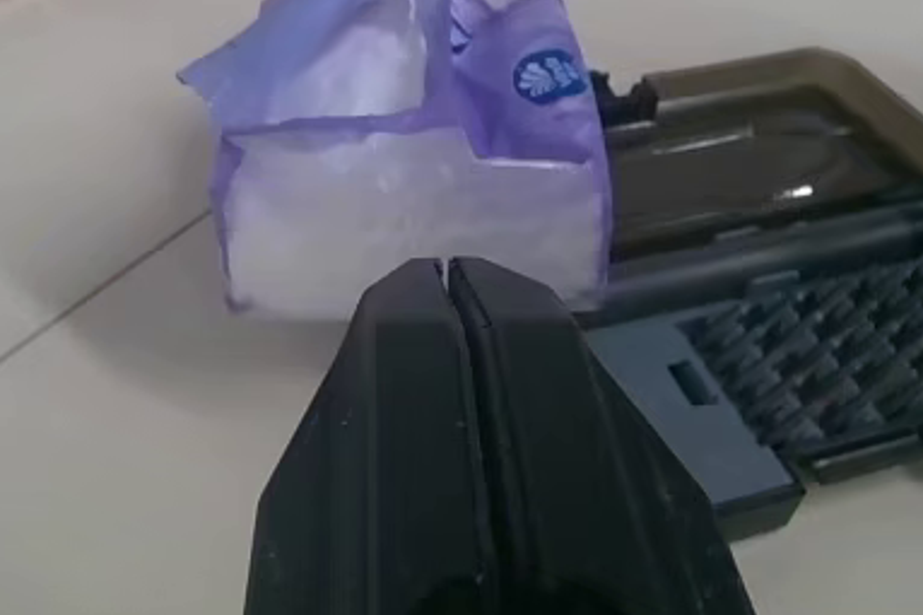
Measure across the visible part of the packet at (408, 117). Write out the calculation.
Physical size: about 10.1 cm
Edge pixels: (214, 131), (599, 104)
Size in the image = sqrt((599 - 214)^2 + (131 - 104)^2) = 386 px
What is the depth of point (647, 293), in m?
0.25
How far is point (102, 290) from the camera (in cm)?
28.4
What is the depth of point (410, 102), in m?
0.24
